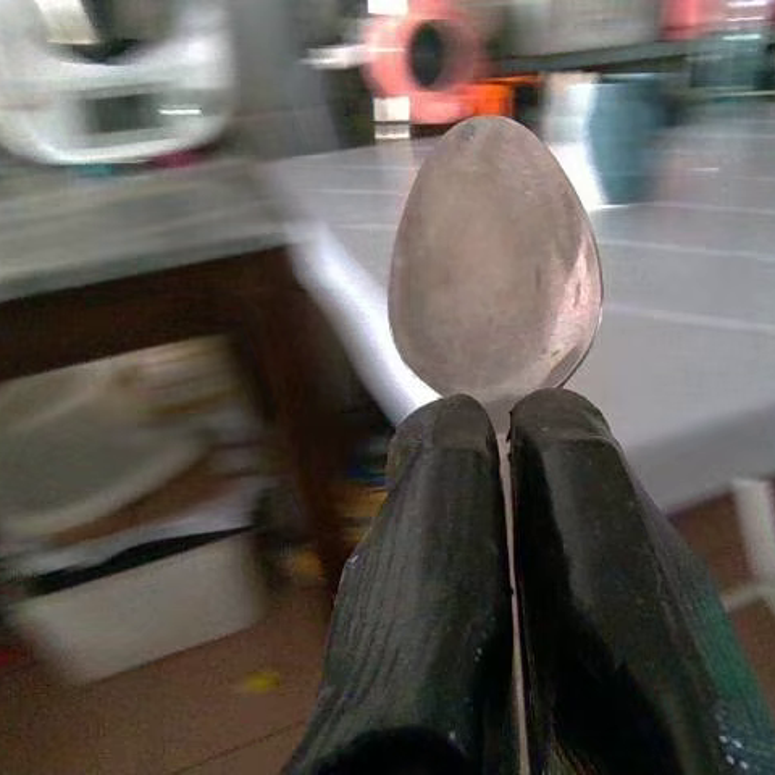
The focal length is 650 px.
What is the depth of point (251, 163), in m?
0.828
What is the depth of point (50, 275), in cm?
51.8
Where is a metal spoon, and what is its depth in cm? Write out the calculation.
Position in the image: (496, 259)
Endpoints: (390, 314), (571, 372)
Span in pixels = √((571 - 390)² + (372 - 314)²) = 190 px
Physical span ≈ 3.9 cm
Distance from the camera = focal length × physical span / span in pixels = 650 × 3.9 / 190 = 13.3 cm
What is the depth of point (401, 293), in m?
0.135
